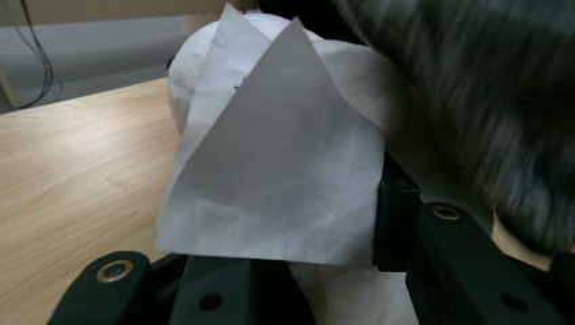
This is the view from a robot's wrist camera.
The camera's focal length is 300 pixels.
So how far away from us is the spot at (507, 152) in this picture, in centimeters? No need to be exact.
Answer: 9 cm
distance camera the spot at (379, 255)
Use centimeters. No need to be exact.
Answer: 8 cm
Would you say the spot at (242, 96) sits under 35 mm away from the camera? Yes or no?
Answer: No
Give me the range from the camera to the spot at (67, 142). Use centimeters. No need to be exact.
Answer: 28 cm
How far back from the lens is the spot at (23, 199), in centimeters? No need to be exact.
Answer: 23 cm
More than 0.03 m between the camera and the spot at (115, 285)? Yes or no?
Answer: Yes
